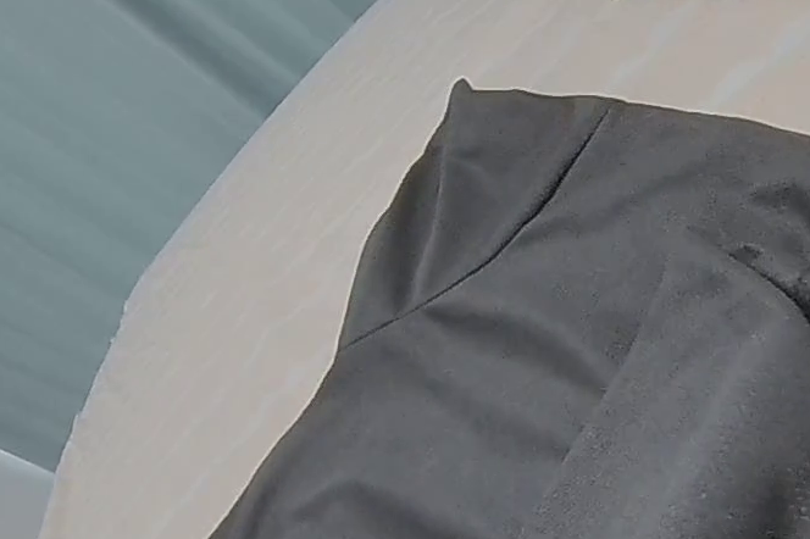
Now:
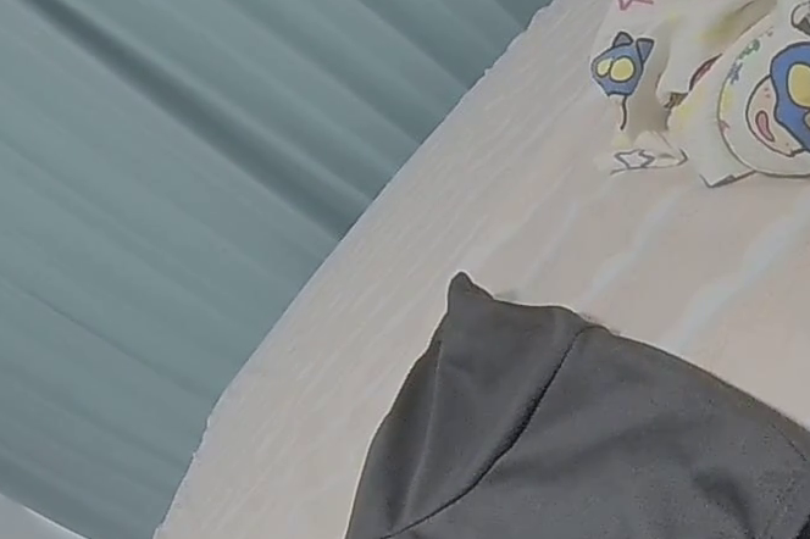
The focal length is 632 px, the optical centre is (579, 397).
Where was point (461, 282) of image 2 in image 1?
[463, 88]
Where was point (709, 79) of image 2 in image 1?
out of view
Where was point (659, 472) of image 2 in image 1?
[711, 198]
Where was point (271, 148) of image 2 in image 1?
[201, 22]
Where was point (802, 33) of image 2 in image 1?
out of view
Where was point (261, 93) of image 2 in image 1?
out of view
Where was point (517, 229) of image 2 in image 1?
[508, 57]
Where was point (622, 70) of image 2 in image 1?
out of view
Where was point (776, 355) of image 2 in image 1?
out of view
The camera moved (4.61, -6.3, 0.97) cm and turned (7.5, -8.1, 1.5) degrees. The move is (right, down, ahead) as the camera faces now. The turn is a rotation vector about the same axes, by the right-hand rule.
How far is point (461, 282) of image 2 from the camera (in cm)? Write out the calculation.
In image 1: (463, 88)
Lens distortion: too large to triangulate
Estimated depth ≈ 34.0 cm
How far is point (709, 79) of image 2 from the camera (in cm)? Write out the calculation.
In image 1: out of view, so can't triangulate
Estimated depth ≈ 24.2 cm
